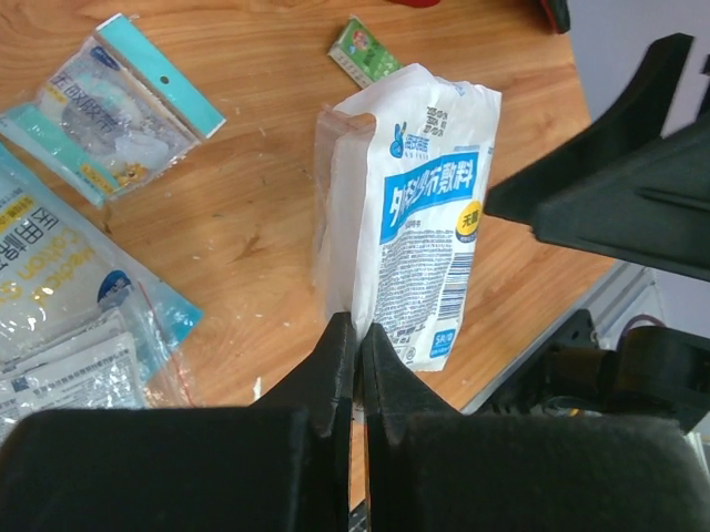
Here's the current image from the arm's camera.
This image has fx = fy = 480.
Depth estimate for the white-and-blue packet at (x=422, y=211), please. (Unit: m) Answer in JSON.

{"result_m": 0.148}

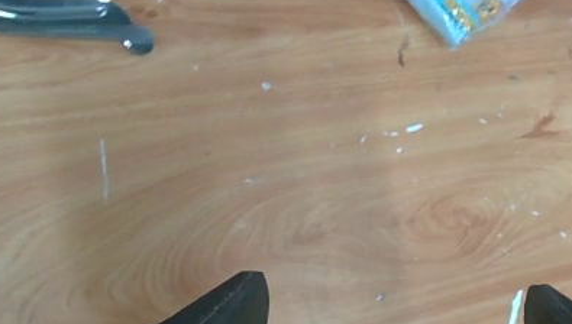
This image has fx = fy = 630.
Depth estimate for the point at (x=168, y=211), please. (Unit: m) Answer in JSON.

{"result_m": 0.249}

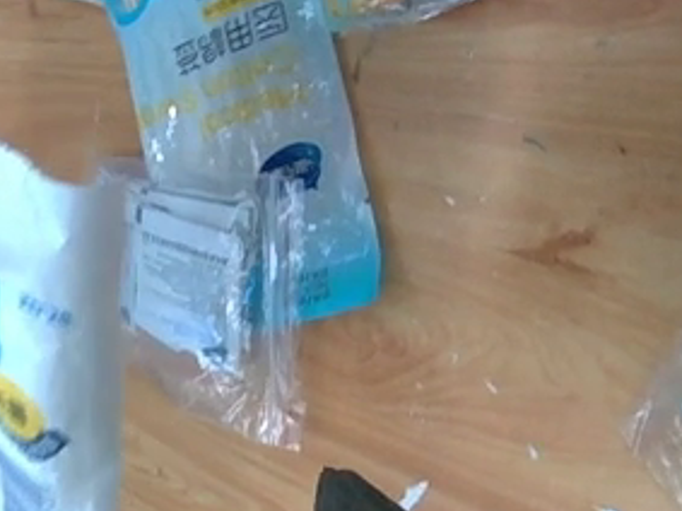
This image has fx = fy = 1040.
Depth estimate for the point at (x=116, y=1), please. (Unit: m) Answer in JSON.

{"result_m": 0.366}

